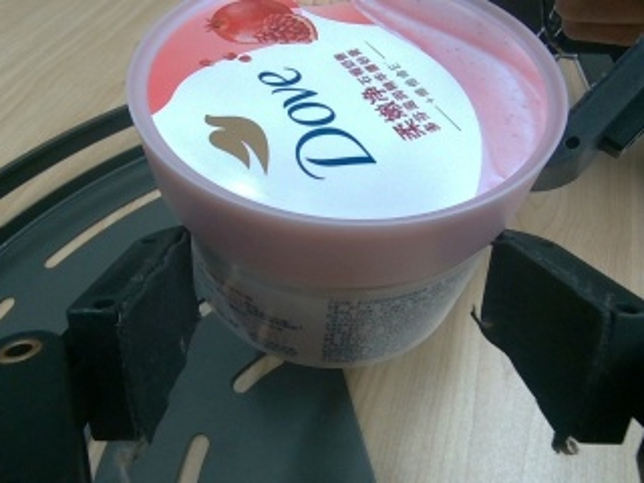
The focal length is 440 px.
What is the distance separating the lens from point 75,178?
237 millimetres

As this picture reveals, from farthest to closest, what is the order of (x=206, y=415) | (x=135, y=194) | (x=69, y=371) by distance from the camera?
(x=135, y=194) → (x=206, y=415) → (x=69, y=371)

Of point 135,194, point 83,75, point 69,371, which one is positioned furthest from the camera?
point 83,75

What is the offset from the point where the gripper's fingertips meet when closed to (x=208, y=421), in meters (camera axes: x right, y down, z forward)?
(-0.050, 0.065, 0.060)

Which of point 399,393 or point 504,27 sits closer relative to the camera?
point 504,27

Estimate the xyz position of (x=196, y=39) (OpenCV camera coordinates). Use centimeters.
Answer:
(-2.6, -4.2, 8.9)

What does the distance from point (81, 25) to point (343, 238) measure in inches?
15.46

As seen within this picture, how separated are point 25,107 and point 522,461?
0.355 m

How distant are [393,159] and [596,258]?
194mm

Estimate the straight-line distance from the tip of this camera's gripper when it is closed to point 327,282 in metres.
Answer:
0.038

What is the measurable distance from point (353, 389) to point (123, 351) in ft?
0.442

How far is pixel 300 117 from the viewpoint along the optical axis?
0.078 metres

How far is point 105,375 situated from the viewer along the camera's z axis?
65 mm

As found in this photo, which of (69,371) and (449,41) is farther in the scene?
(449,41)

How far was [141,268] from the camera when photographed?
75mm

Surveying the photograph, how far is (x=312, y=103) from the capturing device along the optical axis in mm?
80

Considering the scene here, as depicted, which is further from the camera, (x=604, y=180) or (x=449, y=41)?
(x=604, y=180)

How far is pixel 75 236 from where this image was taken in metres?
0.226

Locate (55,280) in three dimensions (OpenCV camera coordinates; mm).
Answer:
(-134, 20, 211)

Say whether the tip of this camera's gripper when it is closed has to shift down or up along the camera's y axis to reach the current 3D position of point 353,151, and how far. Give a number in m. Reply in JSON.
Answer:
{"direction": "up", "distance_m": 0.023}

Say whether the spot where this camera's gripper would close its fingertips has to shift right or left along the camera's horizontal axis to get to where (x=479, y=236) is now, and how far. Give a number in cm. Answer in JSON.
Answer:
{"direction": "right", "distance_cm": 2.4}

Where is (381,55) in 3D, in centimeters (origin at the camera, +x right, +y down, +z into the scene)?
(1.2, -3.7, 8.8)

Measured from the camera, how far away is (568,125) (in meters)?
0.107

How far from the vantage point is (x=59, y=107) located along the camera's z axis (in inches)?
11.47

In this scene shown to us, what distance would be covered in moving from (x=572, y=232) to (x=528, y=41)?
16.8 cm

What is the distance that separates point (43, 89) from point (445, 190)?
0.337m

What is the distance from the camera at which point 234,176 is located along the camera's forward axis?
0.230 feet
